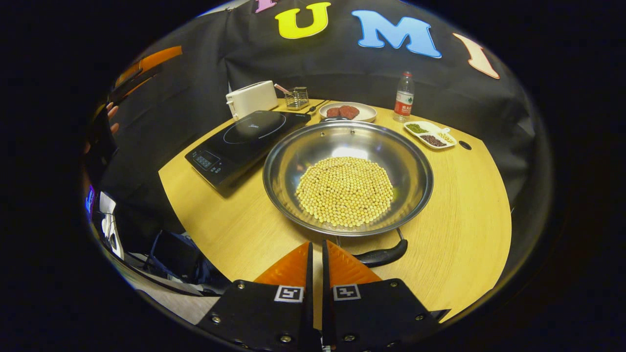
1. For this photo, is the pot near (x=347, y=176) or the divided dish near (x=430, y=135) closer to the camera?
pot
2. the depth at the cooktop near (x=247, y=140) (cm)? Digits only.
34.9
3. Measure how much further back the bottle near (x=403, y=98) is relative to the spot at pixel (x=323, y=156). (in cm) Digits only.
7.8
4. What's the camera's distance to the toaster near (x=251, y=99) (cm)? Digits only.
51.3
